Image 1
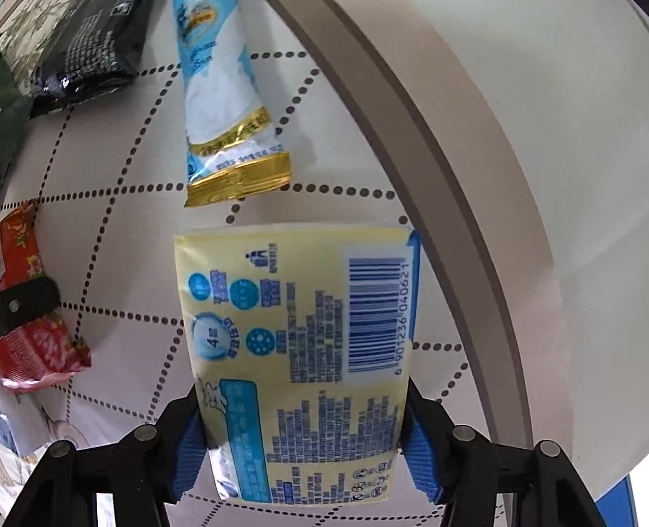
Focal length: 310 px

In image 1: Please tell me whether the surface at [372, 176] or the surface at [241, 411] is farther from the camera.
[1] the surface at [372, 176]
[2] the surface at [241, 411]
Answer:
1
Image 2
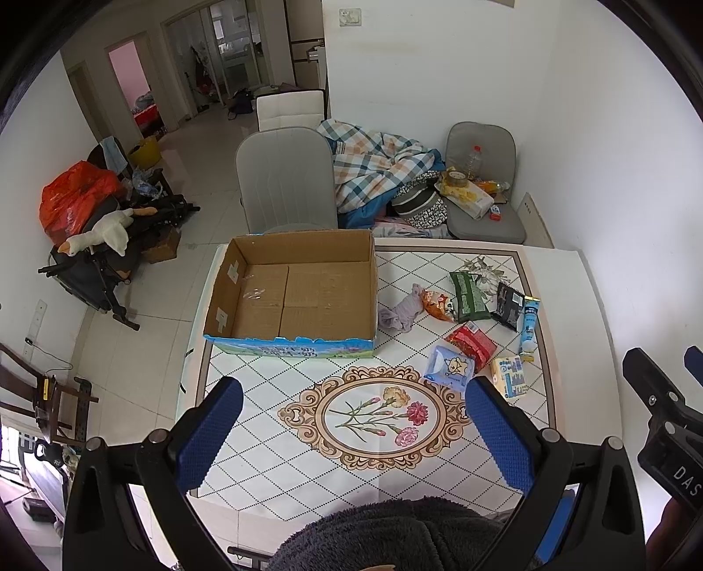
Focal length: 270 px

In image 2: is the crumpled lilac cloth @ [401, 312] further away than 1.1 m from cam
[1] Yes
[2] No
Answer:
2
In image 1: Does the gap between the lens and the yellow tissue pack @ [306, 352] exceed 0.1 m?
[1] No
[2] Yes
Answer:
1
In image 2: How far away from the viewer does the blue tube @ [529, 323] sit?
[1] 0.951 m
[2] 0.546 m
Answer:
2
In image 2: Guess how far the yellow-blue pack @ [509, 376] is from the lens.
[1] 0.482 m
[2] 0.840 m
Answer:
1
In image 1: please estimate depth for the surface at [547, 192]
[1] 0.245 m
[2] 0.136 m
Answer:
2
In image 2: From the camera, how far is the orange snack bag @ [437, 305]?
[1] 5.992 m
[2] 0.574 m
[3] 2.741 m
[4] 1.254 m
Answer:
2
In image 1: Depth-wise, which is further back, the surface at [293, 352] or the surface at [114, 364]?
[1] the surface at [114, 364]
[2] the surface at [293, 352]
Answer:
1
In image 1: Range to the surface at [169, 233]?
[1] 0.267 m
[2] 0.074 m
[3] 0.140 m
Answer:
3
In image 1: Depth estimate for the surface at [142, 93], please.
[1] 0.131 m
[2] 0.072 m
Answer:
1
